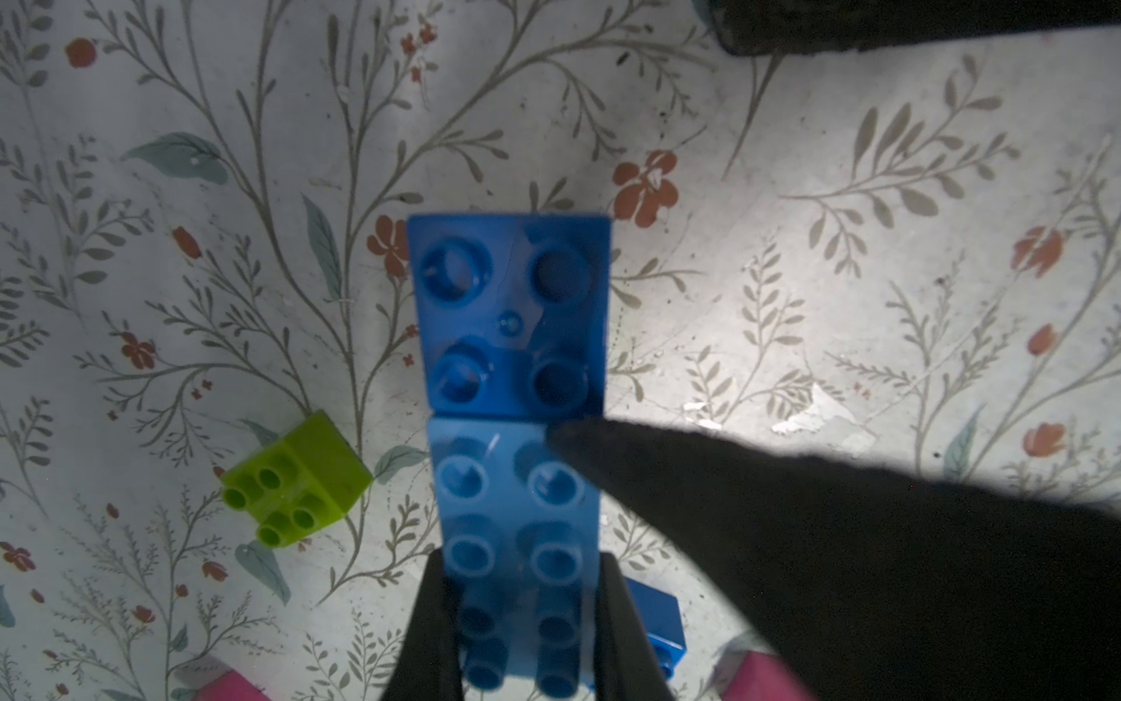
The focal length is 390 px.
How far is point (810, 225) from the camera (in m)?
0.107
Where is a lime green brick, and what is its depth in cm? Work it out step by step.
Position in the image: (301, 483)
Edges: (269, 445), (323, 527)
Size in the image = sqrt((323 - 269)**2 + (527 - 445)**2) = 98 px
Physical size ~ 3.1 cm
Depth = focal length * physical size / size in the image = 390 * 3.1 / 98 = 12.3 cm
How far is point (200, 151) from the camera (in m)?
0.116
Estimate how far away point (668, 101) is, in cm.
10.1
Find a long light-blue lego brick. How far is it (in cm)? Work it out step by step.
Position in the image: (519, 507)
Edges: (445, 564), (597, 545)
Size in the image = sqrt((597 - 445)**2 + (564 - 545)**2) = 153 px
Physical size ~ 2.9 cm
Depth = focal length * physical size / size in the image = 390 * 2.9 / 153 = 7.4 cm
